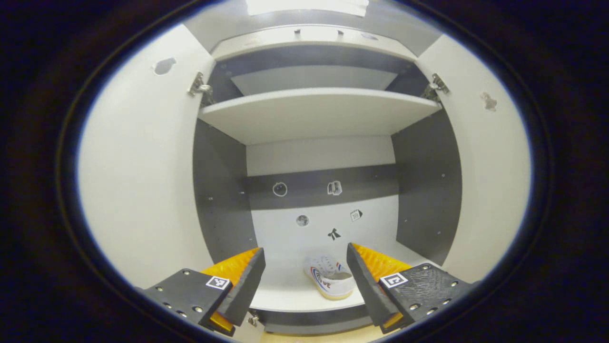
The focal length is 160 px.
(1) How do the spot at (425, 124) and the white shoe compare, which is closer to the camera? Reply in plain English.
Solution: The closer one is the white shoe.
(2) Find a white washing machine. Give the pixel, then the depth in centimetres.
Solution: I don't see a white washing machine.
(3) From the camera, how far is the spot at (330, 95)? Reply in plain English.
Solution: Around 22.2 centimetres.
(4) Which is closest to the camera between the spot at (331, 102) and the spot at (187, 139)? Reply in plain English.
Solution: The spot at (187, 139), it seems.
